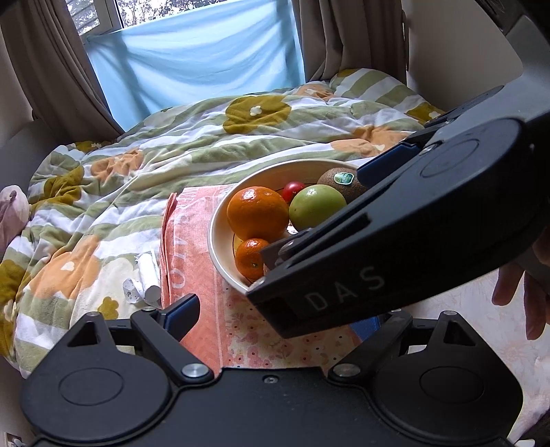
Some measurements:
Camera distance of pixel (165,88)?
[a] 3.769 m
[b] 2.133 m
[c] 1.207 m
[c] 1.207 m
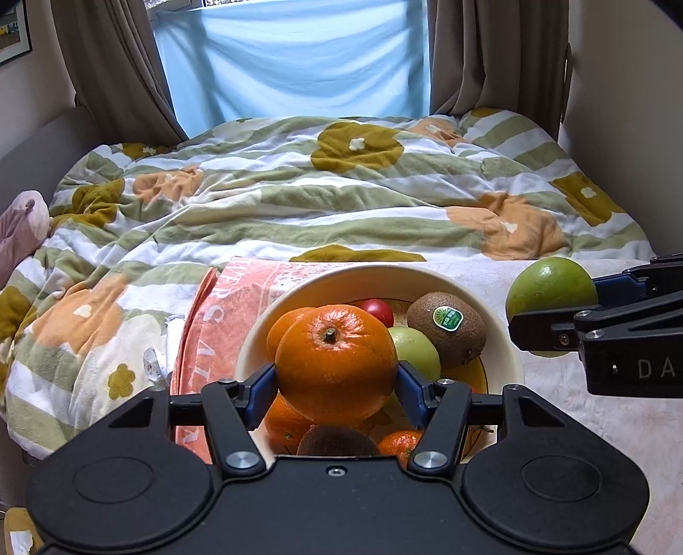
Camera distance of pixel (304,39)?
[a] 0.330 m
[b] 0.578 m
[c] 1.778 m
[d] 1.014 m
[d] 1.014 m
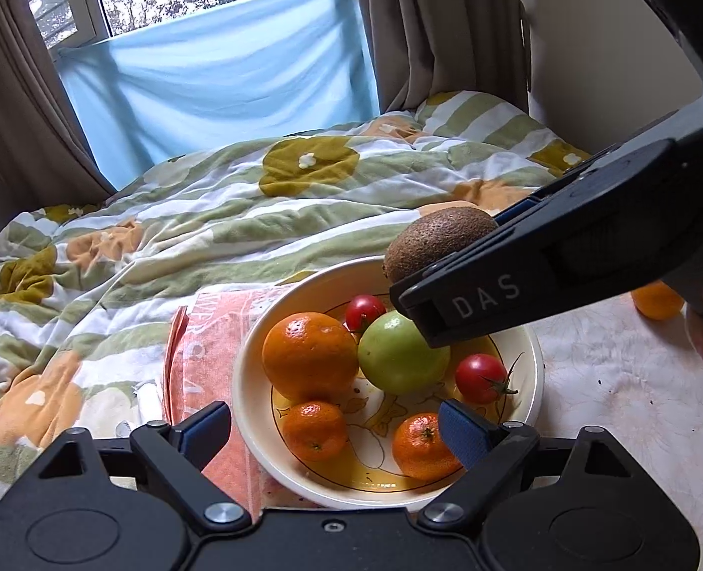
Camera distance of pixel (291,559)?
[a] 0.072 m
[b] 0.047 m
[b] 0.047 m
